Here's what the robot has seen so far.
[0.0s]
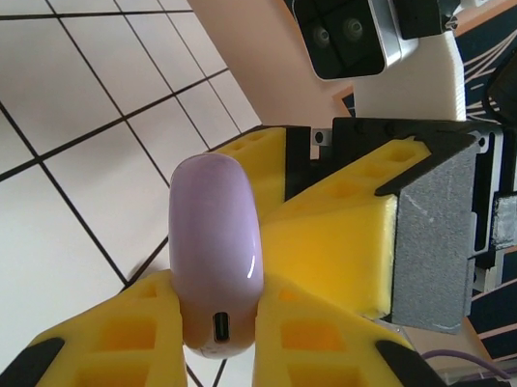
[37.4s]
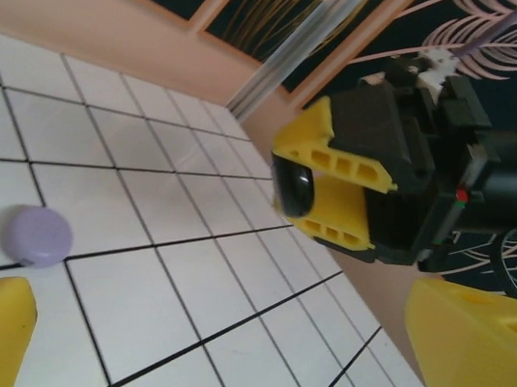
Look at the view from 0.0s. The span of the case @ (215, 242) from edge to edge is 0.7in.
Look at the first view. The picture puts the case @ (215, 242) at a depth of 3.0in.
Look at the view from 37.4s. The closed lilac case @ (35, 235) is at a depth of 10.8in.
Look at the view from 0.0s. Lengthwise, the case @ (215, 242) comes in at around 1.8in.
